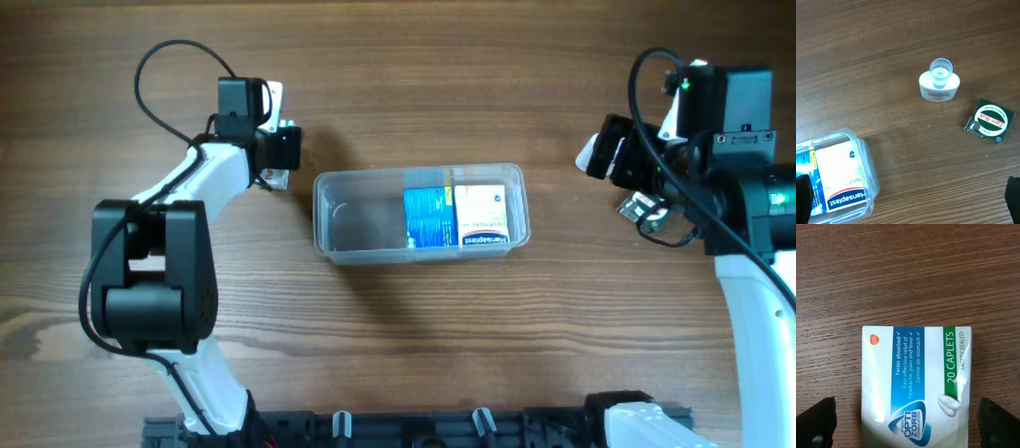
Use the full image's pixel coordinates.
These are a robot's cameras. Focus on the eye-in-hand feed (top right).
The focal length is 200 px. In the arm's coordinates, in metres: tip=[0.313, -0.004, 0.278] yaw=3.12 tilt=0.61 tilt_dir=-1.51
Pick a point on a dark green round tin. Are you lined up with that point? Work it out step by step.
Dark green round tin: at (989, 119)
Going straight down, the gripper lands at: (923, 157)
Error right in the image ≈ 0.119 m
Error up in the image ≈ 0.068 m
Image right, in the arm's axes = (cos(yaw), sin(yaw)) = (cos(3.12), sin(3.12)) = (-1.000, 0.022)
Image up, in the arm's axes = (-sin(yaw), cos(yaw)) = (-0.022, -1.000)
Move = error right × image right + error up × image up = 0.119 × (-1.000, 0.022) + 0.068 × (-0.022, -1.000) = (-0.120, -0.065) m
Target = tip + move = (0.313, -0.004) + (-0.120, -0.065) = (0.193, -0.069) m
Distance to move = √((-0.120)² + (-0.065)²) = 0.136 m
Lined up (within 0.02 m)? 0.136 ≥ 0.02, so no
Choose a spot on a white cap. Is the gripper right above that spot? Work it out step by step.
White cap: at (938, 81)
Going straight down, the gripper lands at: (923, 157)
Error right in the image ≈ 0.024 m
Error up in the image ≈ 0.111 m
Image right, in the arm's axes = (cos(yaw), sin(yaw)) = (cos(3.12), sin(3.12)) = (-1.000, 0.022)
Image up, in the arm's axes = (-sin(yaw), cos(yaw)) = (-0.022, -1.000)
Move = error right × image right + error up × image up = 0.024 × (-1.000, 0.022) + 0.111 × (-0.022, -1.000) = (-0.026, -0.110) m
Target = tip + move = (0.313, -0.004) + (-0.026, -0.110) = (0.287, -0.114) m
Distance to move = √((-0.026)² + (-0.110)²) = 0.113 m
Lined up (within 0.02 m)? 0.113 ≥ 0.02, so no
